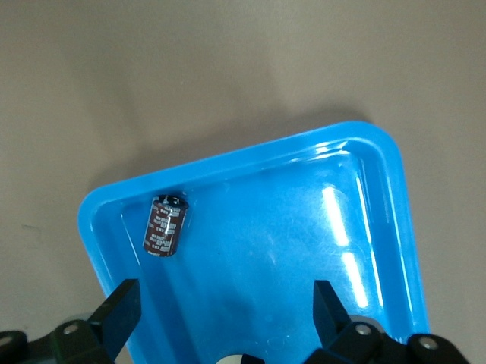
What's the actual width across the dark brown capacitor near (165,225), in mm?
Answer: 27 mm.
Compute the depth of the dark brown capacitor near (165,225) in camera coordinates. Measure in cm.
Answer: 23.8 cm.
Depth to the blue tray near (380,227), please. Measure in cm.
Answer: 24.0 cm.
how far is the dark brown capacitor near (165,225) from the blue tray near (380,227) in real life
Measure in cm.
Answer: 17.4 cm.
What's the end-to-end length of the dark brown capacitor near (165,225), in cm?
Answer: 5.1 cm.
